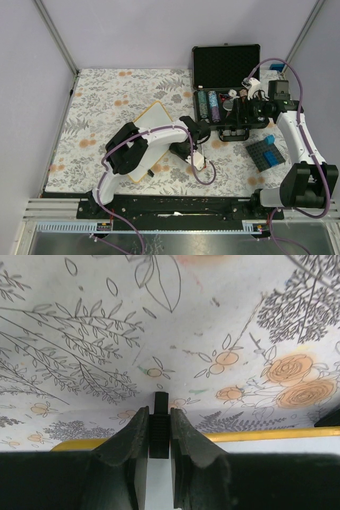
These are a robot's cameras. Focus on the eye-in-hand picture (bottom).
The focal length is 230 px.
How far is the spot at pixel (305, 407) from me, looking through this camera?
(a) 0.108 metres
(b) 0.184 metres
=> (b)
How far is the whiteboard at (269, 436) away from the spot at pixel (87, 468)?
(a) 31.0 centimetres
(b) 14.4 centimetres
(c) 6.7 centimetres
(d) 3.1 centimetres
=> (b)
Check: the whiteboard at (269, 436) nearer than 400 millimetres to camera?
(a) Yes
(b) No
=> (a)
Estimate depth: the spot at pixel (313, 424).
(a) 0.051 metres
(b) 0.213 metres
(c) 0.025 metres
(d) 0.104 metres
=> (b)
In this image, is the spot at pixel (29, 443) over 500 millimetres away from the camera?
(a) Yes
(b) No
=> (b)
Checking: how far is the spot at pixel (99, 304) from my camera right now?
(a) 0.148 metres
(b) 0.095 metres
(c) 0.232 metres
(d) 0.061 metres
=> (b)
